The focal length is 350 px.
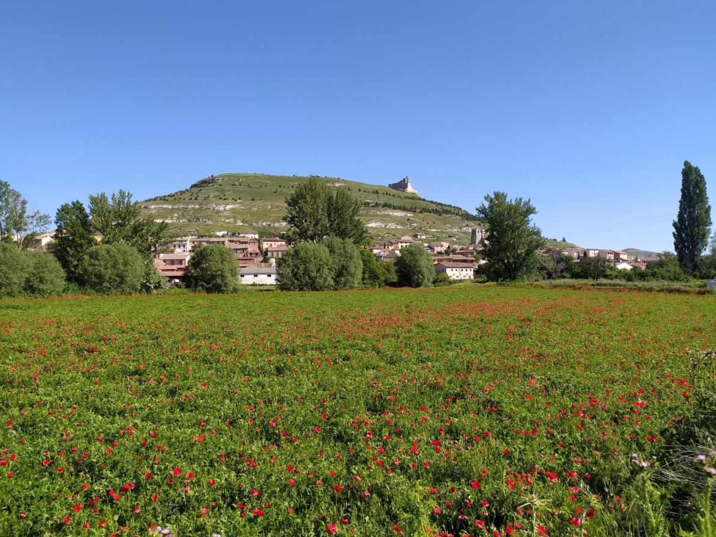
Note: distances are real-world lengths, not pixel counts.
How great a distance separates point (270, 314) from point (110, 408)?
45.2ft

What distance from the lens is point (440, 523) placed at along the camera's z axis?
398 centimetres

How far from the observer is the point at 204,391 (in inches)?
304

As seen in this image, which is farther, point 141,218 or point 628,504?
point 141,218

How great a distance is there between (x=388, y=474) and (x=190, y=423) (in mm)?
3716

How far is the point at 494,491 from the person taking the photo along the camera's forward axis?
14.3 ft

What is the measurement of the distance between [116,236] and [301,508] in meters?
55.6

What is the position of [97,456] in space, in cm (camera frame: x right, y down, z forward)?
(-369, 267, 489)

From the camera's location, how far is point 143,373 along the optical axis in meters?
9.07

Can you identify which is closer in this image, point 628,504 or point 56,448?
point 628,504

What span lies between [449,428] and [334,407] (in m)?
2.27

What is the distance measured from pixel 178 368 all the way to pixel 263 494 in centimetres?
617

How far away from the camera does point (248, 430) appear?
20.0 ft

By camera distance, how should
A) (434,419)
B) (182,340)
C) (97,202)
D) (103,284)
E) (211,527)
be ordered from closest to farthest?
(211,527) < (434,419) < (182,340) < (103,284) < (97,202)

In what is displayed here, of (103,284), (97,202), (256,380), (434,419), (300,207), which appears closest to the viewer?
(434,419)

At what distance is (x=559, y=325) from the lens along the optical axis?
17378mm

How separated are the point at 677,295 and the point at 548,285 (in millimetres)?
18017

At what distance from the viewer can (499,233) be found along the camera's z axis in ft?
203

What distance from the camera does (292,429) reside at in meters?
6.06

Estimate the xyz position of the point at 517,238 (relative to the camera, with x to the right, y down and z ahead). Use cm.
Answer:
(2789, -523, 6067)

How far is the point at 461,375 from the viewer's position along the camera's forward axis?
9024 mm

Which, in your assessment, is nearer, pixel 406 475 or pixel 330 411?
pixel 406 475

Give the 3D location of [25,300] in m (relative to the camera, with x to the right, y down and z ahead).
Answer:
(-27.66, 2.65, 28.62)
